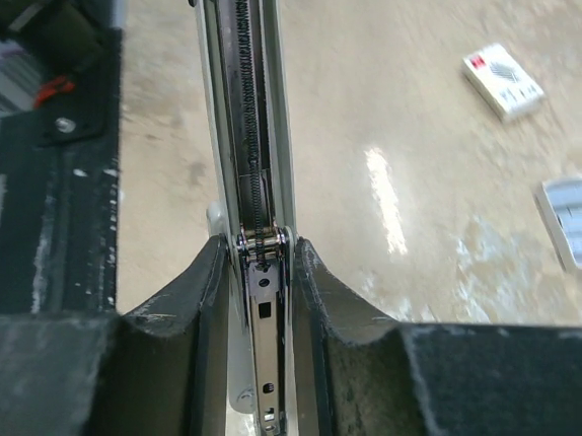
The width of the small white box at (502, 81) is 0.033 meters.
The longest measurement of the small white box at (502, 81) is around 0.058 meters.
